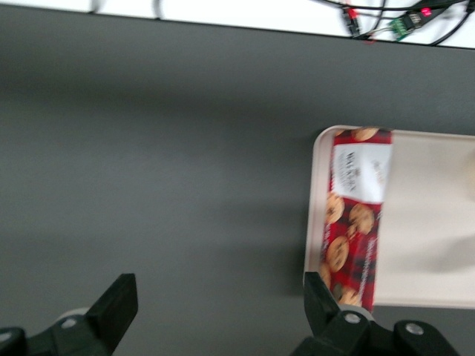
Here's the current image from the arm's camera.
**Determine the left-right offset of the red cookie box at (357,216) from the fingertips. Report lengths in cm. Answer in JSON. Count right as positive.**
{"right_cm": 16.6}

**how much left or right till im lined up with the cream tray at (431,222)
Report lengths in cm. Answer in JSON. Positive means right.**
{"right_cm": 31.4}

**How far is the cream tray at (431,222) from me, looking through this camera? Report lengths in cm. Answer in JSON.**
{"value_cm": 44.7}

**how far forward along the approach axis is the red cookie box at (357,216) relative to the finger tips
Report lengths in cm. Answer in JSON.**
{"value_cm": 20.6}

